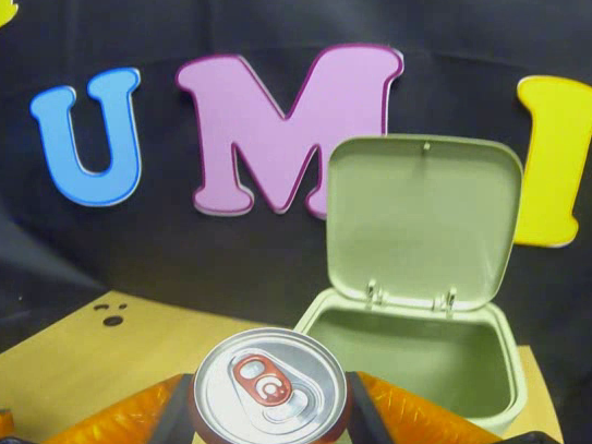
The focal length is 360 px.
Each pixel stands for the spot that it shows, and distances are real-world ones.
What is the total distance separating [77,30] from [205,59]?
0.314m

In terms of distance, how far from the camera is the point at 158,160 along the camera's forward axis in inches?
23.53

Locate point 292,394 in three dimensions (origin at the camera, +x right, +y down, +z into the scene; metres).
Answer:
(0.000, 0.072, 0.116)

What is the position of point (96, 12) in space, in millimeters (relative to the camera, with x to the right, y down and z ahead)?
(-373, -471, 475)

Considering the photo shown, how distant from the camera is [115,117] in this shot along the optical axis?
0.562 meters

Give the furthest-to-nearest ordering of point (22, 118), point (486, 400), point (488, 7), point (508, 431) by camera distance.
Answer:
point (22, 118) > point (508, 431) > point (488, 7) > point (486, 400)

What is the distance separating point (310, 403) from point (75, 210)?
800mm

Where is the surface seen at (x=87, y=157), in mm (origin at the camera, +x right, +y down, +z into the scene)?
(-424, -155, 617)

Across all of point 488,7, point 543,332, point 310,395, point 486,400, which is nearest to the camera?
point 310,395

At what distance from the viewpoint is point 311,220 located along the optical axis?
570 mm

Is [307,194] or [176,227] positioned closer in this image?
[307,194]

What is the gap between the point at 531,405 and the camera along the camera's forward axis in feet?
1.414

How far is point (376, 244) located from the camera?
0.362 meters

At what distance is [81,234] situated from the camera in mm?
751

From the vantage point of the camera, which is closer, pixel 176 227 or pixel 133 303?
pixel 176 227

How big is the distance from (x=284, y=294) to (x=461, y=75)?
542mm

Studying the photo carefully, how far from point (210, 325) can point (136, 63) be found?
659 mm

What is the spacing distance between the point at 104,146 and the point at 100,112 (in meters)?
0.078

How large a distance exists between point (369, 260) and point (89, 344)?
0.674 meters

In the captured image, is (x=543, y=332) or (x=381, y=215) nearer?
(x=381, y=215)

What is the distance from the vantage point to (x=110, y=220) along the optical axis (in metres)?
0.703

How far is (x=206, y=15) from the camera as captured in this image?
0.470m

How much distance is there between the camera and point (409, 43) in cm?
41.0
